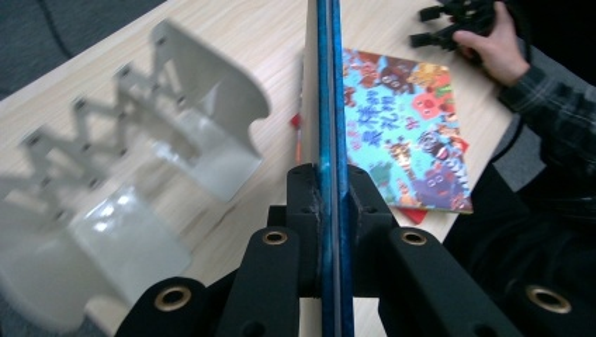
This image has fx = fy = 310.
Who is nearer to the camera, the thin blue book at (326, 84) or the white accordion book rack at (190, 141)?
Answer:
the thin blue book
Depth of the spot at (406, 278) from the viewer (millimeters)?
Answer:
60 millimeters
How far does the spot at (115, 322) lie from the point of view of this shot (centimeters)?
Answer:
34.8 centimeters
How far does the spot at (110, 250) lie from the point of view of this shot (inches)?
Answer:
14.6 inches
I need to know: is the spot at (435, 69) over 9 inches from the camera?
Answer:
yes
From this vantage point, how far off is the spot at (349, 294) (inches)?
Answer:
3.0 inches
